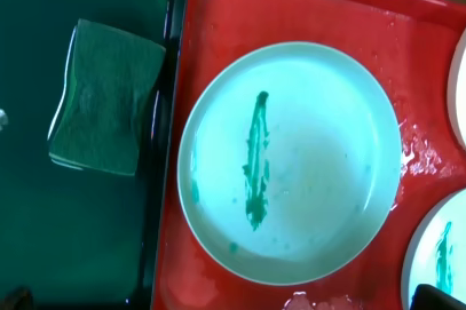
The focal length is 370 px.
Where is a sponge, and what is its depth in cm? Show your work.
Pixel: (113, 58)
Opposite edges: (88, 167), (122, 31)
Span in pixels = sqrt((122 - 88)**2 + (167 - 31)**2) = 140 px
True span ~ 8.6 cm
Distance = focal length * true span / span in pixels = 370 * 8.6 / 140 = 22.7 cm
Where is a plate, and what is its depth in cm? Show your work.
Pixel: (289, 151)
Opposite edges: (289, 42), (289, 284)
Span in pixels = 284 - 42 = 242 px
True span ~ 18.6 cm
Distance = focal length * true span / span in pixels = 370 * 18.6 / 242 = 28.4 cm
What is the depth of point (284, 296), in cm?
32.0
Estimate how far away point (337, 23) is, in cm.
29.2
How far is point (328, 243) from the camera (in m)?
0.320
